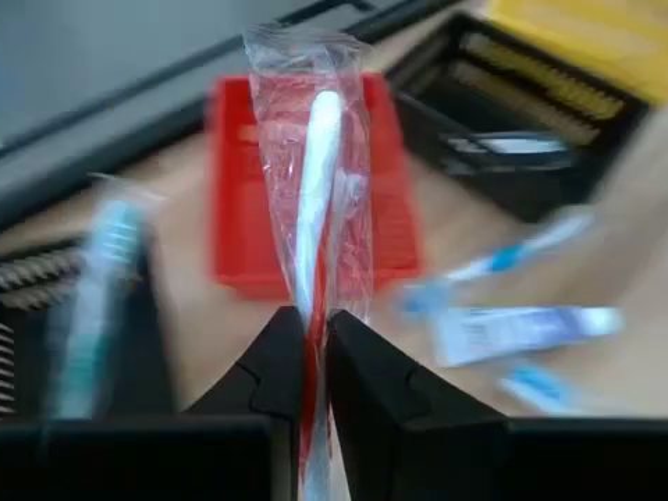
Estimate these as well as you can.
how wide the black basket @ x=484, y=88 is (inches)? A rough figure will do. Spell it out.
Six inches
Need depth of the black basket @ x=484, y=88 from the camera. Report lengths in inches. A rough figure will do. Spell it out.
Fourteen inches
